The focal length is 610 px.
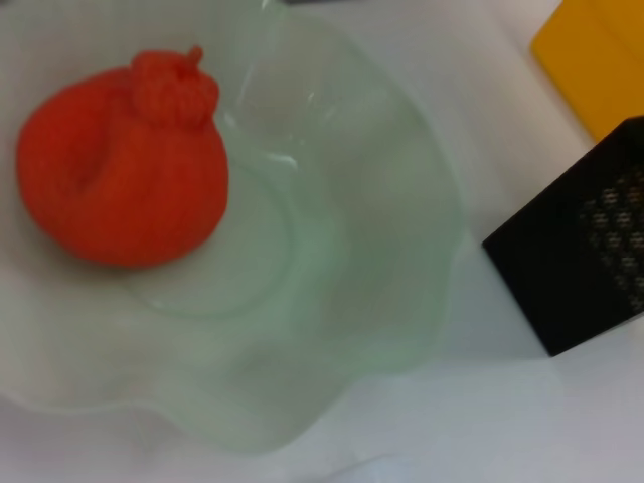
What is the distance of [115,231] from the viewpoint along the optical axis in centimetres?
23.3

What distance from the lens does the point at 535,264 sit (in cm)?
31.9

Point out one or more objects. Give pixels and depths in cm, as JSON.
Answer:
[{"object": "plate", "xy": [382, 301], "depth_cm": 29.0}]

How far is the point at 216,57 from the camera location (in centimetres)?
30.9

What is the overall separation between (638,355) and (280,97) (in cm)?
25.7

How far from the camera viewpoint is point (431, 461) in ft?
0.93

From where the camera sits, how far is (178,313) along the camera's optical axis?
0.27m

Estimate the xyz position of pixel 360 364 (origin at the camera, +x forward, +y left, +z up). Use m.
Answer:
(0.265, -0.020, -0.052)

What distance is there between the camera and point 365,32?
42.4cm

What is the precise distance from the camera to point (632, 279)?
27.7cm

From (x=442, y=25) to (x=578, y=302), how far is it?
9.96 inches

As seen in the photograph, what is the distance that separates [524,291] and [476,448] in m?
0.09

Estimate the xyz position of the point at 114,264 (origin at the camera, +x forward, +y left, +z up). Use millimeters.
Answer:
(246, 80, -8)

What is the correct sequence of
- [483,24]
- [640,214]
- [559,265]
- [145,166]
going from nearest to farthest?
[145,166]
[640,214]
[559,265]
[483,24]

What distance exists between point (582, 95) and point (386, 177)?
0.20 m

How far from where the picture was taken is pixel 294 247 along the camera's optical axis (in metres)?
0.31

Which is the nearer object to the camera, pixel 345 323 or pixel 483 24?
pixel 345 323

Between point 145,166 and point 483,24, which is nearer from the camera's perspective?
point 145,166
